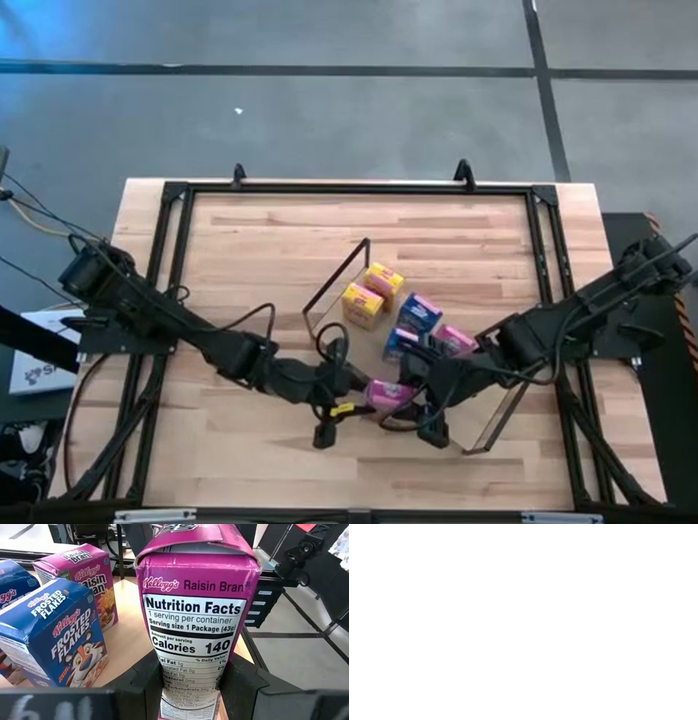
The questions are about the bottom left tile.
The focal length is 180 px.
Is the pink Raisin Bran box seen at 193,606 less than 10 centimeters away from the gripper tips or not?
yes
